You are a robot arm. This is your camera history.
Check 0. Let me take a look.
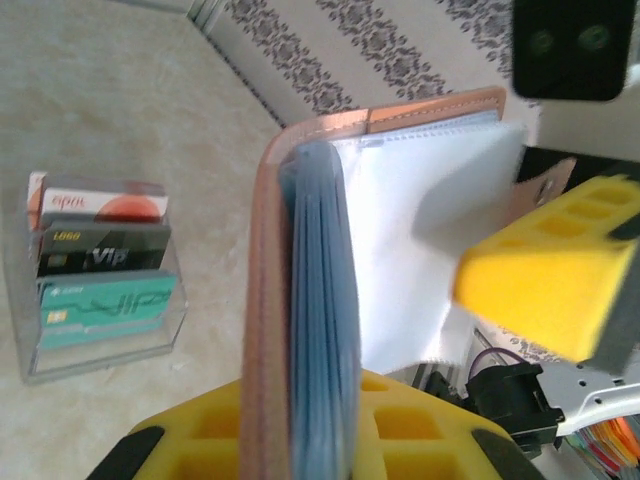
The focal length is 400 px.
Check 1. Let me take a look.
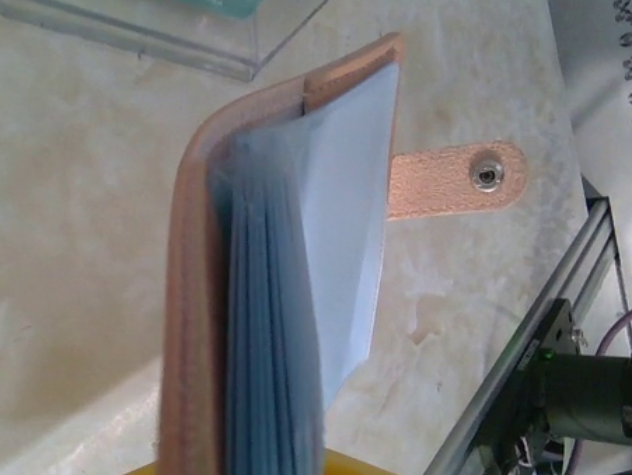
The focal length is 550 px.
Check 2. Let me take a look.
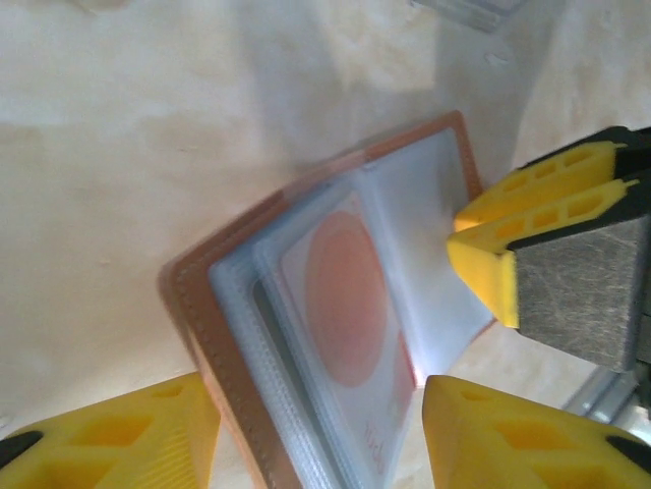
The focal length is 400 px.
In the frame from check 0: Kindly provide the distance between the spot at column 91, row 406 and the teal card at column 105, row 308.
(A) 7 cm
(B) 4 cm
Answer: (A) 7 cm
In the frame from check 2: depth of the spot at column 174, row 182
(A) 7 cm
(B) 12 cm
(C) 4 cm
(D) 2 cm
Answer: (B) 12 cm
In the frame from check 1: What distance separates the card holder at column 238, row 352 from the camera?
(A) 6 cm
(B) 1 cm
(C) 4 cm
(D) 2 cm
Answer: (A) 6 cm
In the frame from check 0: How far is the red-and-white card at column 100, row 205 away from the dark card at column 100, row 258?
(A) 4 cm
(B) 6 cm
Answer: (A) 4 cm
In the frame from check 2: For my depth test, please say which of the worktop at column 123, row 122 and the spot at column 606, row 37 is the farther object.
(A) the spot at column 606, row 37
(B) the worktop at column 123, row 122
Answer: (A) the spot at column 606, row 37
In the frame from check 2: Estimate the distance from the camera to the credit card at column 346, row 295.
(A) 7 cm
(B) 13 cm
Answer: (B) 13 cm
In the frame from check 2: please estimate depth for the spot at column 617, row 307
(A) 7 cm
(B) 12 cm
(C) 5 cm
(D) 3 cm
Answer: (B) 12 cm
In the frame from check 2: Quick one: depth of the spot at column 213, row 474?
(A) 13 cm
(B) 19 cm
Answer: (A) 13 cm
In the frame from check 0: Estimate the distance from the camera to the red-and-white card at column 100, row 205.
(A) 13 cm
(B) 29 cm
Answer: (B) 29 cm
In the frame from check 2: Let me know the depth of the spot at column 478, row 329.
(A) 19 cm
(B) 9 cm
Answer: (A) 19 cm
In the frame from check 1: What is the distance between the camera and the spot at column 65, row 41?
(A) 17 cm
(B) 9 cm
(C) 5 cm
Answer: (A) 17 cm
